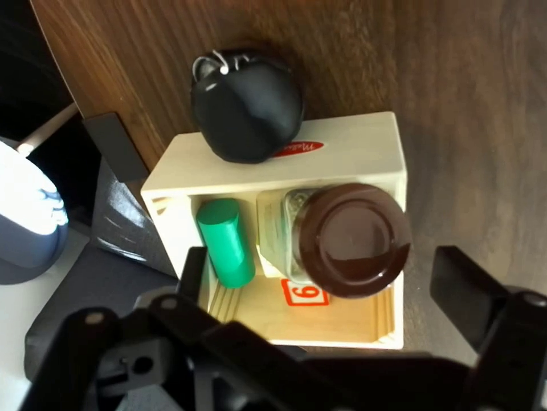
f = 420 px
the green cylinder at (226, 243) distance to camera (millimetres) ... 274
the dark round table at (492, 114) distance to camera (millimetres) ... 232
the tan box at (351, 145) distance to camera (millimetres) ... 213
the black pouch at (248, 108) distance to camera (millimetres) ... 190
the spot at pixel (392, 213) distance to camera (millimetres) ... 163
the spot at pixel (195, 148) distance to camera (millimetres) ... 240
